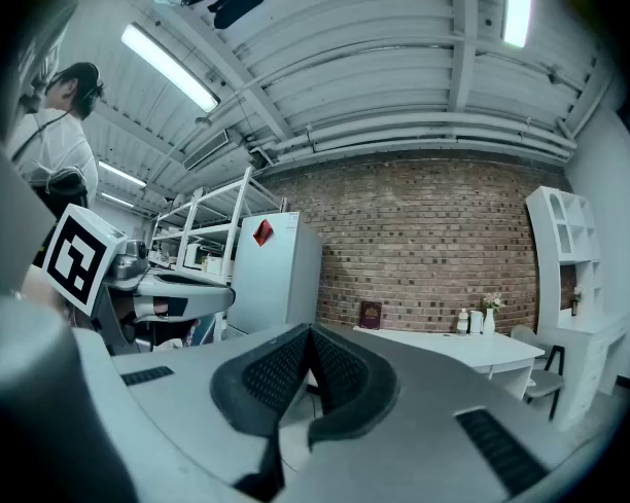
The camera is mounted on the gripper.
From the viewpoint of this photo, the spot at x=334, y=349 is 0.08 meters away.
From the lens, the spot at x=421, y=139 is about 1.20 meters away.
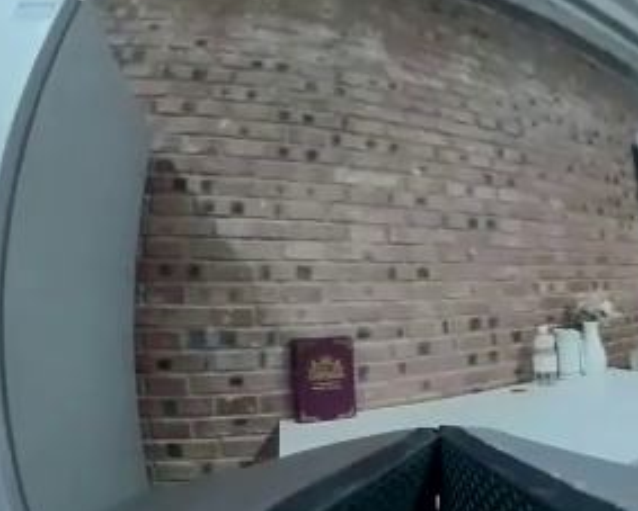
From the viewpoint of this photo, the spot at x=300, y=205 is 1.03 meters away.
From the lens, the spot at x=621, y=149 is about 1.31 meters away.
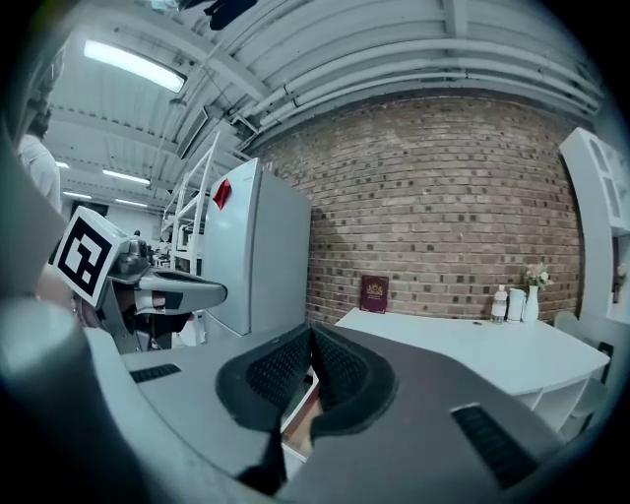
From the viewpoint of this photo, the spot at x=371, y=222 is 0.95 meters away.
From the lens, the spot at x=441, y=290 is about 0.70 meters away.
